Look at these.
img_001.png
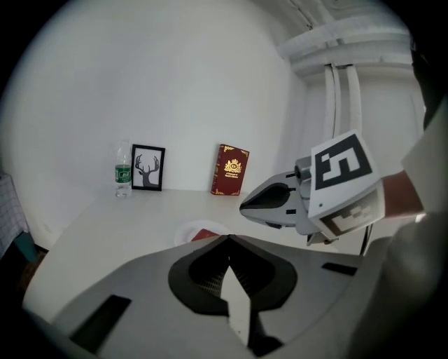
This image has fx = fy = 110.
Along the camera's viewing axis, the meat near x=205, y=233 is 23.7 centimeters out.
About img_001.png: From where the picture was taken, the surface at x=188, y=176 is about 53.5 centimeters away.
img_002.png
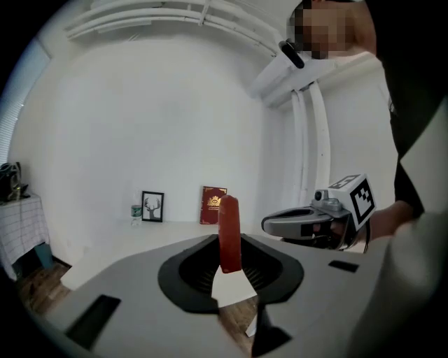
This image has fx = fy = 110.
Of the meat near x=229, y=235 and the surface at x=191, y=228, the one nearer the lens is the meat near x=229, y=235.
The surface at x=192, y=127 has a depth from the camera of 73.1 centimeters.
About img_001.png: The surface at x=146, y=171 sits 42.1 centimeters from the camera.
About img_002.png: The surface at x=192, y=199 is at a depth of 73.7 centimeters.
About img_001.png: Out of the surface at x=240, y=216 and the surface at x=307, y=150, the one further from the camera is the surface at x=307, y=150.
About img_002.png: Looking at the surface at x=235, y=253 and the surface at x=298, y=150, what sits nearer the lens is the surface at x=235, y=253.
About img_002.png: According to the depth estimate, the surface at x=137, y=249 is 31.9 centimeters from the camera.
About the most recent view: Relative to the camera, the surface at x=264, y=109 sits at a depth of 95.7 centimeters.
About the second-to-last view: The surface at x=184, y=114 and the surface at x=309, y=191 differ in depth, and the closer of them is the surface at x=309, y=191.
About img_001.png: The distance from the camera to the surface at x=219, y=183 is 57.4 centimeters.
